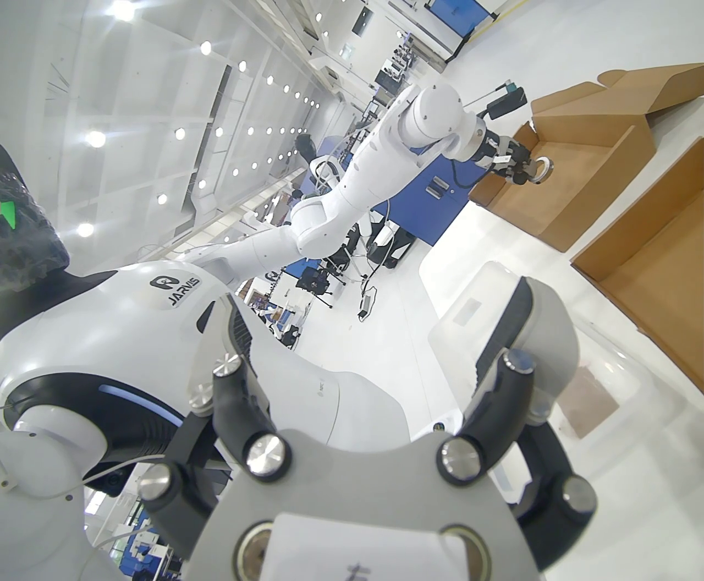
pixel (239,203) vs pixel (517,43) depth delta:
2.240 meters
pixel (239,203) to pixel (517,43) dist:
4.916 meters
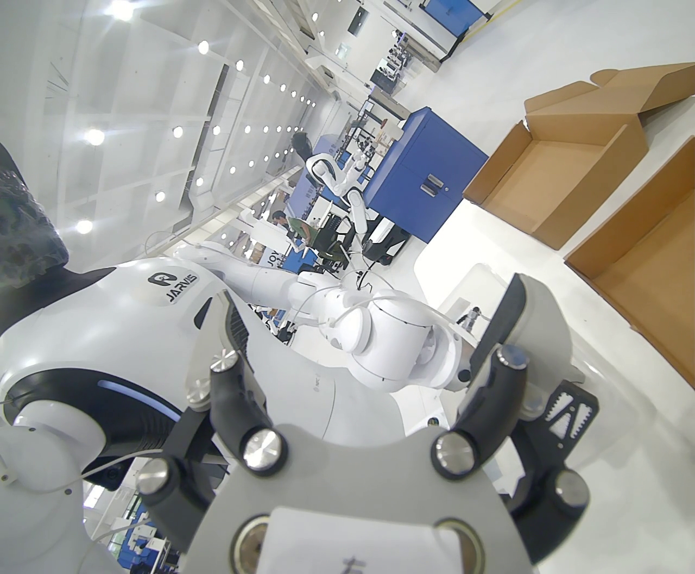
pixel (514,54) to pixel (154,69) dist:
3.995 meters
